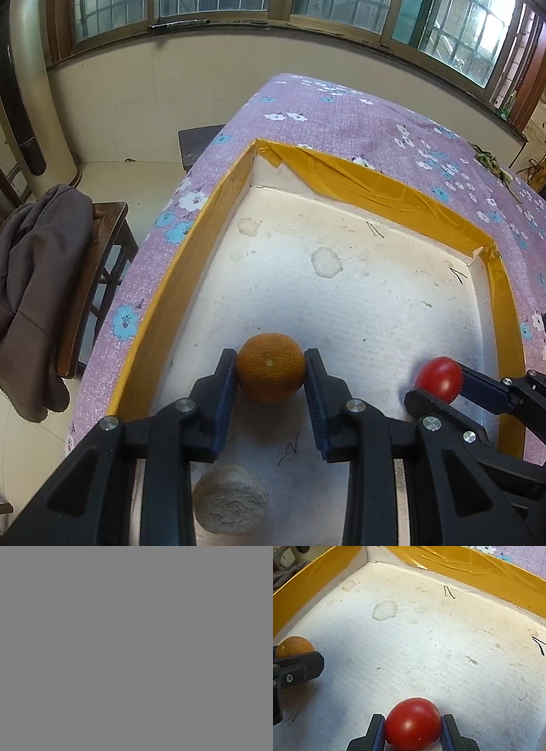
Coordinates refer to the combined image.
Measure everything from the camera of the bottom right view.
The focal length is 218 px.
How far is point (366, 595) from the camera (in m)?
0.19
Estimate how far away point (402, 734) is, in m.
0.10
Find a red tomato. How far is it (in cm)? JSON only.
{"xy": [413, 724], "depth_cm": 10.2}
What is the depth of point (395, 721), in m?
0.10
